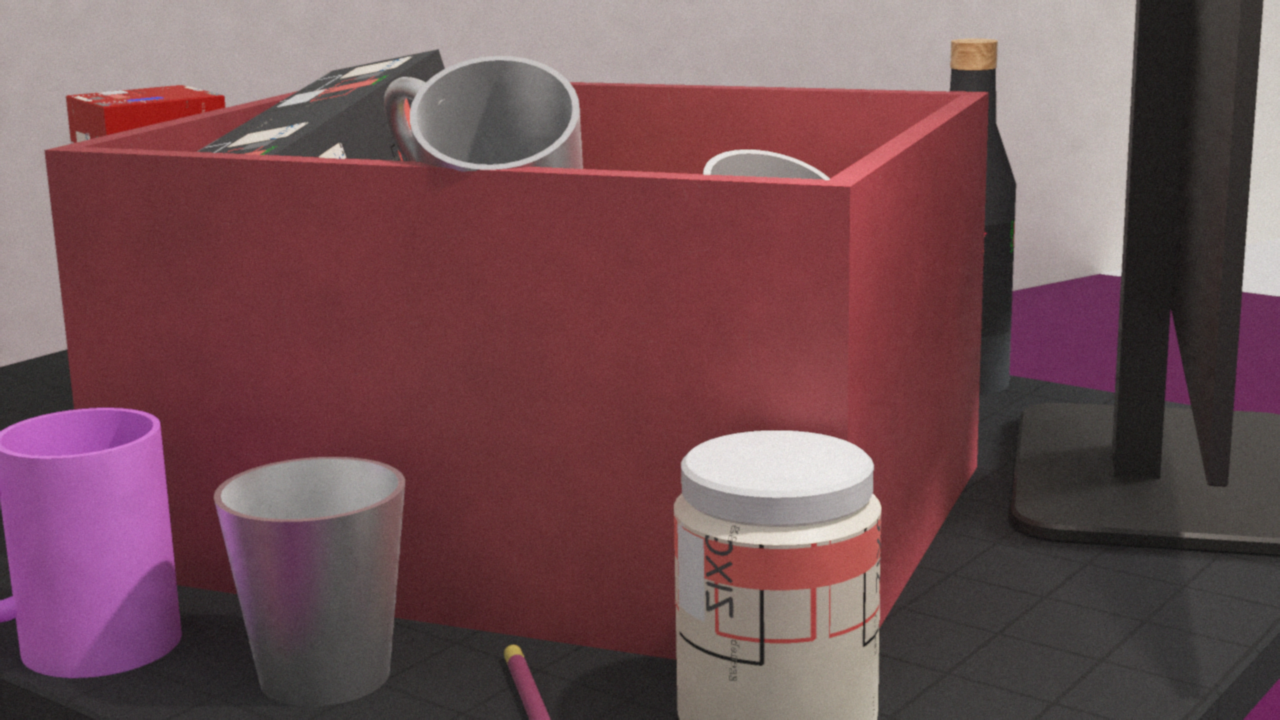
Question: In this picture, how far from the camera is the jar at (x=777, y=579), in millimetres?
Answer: 671

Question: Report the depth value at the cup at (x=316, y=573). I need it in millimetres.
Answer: 731

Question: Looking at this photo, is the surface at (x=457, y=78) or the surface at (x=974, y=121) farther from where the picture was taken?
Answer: surface at (x=974, y=121)

